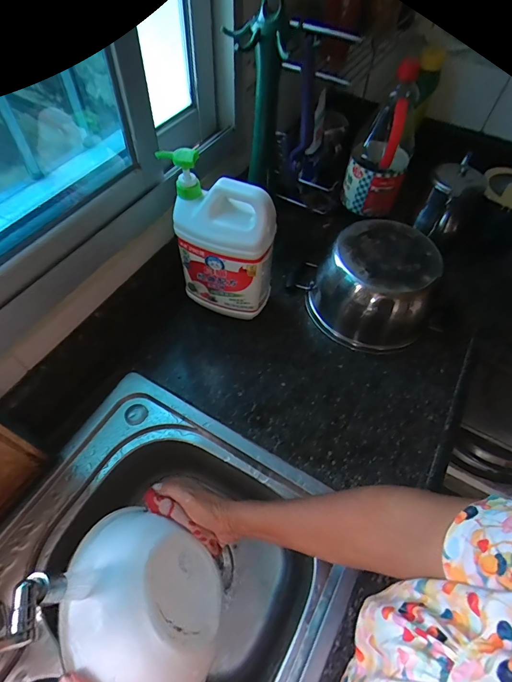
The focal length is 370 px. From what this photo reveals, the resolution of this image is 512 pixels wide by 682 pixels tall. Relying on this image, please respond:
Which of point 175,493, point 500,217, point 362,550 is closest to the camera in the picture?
point 362,550

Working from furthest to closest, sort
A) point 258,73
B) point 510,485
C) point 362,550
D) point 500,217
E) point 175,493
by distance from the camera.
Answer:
point 510,485, point 500,217, point 258,73, point 175,493, point 362,550

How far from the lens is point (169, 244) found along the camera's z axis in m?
0.609

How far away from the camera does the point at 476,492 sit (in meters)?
1.179

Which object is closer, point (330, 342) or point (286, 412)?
point (286, 412)

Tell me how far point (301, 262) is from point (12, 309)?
1.648 feet

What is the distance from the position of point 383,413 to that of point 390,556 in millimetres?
261

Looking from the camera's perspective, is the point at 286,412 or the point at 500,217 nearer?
the point at 286,412

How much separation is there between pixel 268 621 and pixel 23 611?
395mm

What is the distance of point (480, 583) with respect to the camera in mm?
243

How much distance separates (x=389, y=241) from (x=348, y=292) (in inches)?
4.67

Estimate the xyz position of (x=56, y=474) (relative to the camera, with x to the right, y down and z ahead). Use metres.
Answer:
(-0.281, 0.188, 0.520)

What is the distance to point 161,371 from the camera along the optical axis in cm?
60.5

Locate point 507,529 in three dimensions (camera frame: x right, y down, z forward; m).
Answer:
(0.164, 0.123, 0.240)

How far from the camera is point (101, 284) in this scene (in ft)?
1.807

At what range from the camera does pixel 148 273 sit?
604mm

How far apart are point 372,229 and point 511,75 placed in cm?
57.8

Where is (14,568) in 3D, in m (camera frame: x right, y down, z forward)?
(-0.297, 0.280, 0.455)

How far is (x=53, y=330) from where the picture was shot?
51.5cm

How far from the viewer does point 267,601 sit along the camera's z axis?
562mm

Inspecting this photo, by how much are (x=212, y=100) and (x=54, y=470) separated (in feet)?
2.182

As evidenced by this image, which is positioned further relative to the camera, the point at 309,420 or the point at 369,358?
the point at 369,358

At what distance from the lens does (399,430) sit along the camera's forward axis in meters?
0.555
